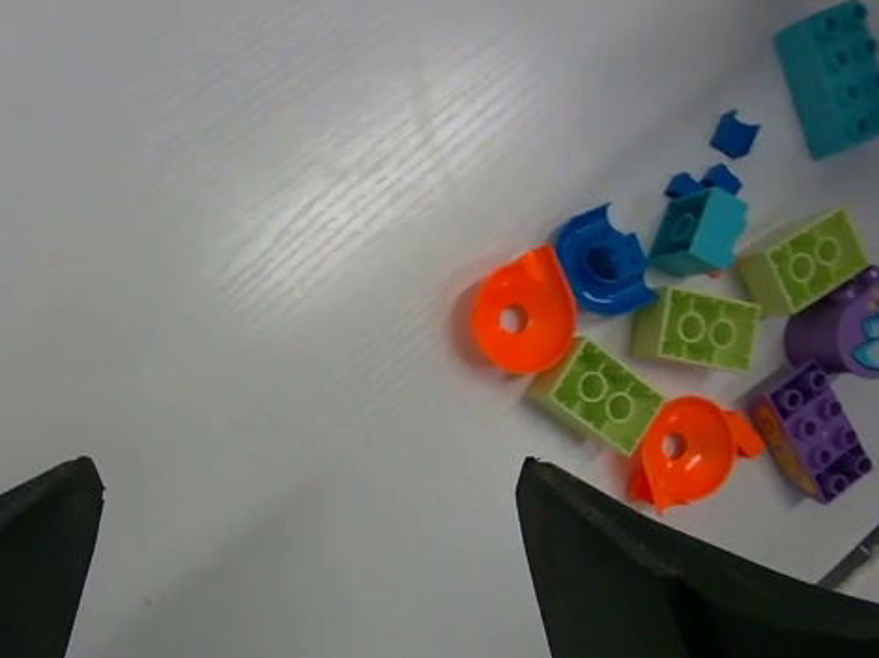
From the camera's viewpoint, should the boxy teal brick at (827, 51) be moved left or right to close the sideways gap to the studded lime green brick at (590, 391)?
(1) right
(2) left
2

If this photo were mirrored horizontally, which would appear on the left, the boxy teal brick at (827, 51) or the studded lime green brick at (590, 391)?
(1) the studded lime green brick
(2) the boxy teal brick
2

